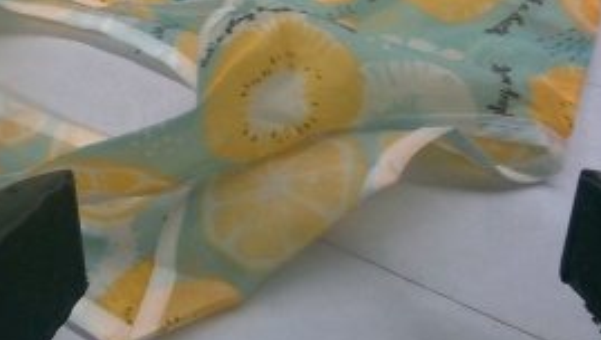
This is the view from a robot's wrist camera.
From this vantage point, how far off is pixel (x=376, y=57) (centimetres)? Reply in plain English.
Around 13.9 centimeters.

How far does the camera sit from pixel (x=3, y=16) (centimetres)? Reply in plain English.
Somewhere near 23.3 centimeters.

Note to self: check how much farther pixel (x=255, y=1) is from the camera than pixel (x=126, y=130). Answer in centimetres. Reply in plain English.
by 3.1 centimeters

